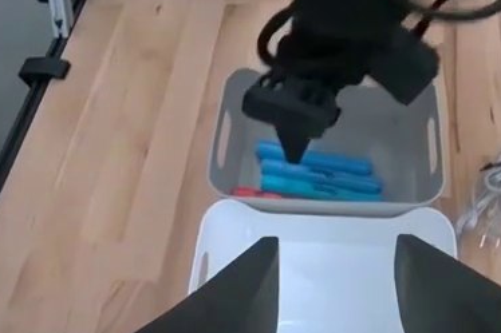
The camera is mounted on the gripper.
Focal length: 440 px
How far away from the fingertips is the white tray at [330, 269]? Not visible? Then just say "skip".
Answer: 294 millimeters
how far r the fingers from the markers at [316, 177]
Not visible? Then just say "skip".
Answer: 312 millimeters
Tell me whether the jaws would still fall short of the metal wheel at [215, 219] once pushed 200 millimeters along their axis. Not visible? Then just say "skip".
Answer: skip
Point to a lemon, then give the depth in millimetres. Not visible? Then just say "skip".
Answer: skip
